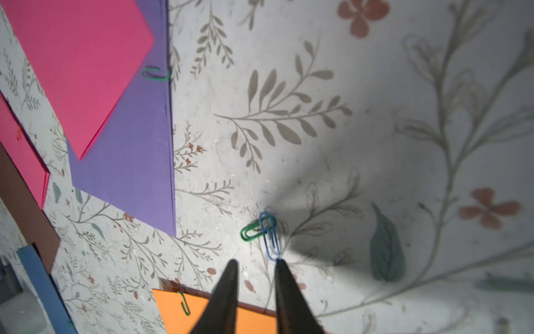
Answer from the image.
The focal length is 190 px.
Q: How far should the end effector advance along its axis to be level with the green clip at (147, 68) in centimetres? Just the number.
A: 6.8
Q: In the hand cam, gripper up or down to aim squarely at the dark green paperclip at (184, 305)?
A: down
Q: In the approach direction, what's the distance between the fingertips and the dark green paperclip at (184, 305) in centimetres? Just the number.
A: 2.9
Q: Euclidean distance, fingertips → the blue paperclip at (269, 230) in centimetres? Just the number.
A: 2.0
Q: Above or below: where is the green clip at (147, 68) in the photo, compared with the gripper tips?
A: above
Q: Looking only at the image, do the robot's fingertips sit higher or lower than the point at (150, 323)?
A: higher
